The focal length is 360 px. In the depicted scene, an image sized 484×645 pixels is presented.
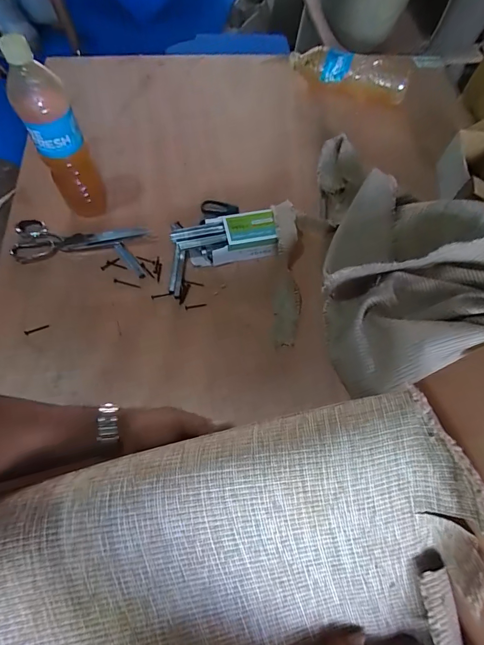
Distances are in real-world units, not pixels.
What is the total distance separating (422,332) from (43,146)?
1.968 feet

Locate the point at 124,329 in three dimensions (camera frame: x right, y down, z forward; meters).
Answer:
(-0.195, 0.012, 0.595)

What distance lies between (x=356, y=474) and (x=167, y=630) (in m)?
0.218

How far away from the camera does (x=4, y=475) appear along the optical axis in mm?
372

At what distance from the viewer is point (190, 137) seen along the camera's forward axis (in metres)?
0.878

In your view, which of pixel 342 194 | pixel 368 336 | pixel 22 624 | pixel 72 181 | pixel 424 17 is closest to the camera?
pixel 22 624

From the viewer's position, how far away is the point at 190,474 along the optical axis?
33.1 centimetres

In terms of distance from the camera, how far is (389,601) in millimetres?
361

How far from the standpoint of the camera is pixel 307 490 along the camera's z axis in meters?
0.332

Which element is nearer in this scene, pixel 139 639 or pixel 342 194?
pixel 139 639

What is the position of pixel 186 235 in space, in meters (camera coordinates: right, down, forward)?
(-0.098, -0.153, 0.633)

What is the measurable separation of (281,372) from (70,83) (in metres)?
0.753

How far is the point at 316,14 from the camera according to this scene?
1.138 metres

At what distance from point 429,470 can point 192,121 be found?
0.871 metres

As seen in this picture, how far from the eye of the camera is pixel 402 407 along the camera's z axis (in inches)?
13.66

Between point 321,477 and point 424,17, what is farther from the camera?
point 424,17

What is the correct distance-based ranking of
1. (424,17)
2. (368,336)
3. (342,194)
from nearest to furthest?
(368,336) < (342,194) < (424,17)

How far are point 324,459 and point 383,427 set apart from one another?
0.064 metres

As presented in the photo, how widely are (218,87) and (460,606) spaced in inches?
39.54

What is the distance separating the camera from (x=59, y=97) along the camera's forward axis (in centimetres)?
53.5

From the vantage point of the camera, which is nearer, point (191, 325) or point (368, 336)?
point (368, 336)

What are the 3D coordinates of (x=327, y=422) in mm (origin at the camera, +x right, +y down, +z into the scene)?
(84, 98, 354)

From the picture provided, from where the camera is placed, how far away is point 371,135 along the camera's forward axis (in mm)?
813
